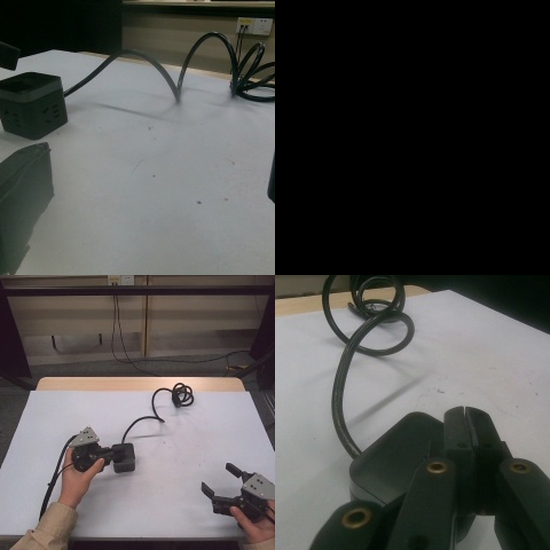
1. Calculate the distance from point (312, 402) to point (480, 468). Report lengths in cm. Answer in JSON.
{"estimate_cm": 18.1}
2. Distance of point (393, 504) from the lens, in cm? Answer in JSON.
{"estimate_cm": 6.9}
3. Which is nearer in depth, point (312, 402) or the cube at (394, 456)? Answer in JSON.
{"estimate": "cube at (394, 456)"}
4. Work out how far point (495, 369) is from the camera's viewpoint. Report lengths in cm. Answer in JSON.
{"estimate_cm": 31.8}
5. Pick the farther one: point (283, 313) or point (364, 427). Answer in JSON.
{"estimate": "point (283, 313)"}
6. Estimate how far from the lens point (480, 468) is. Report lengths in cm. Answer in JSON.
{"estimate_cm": 8.0}
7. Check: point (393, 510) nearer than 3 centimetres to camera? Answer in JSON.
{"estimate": false}
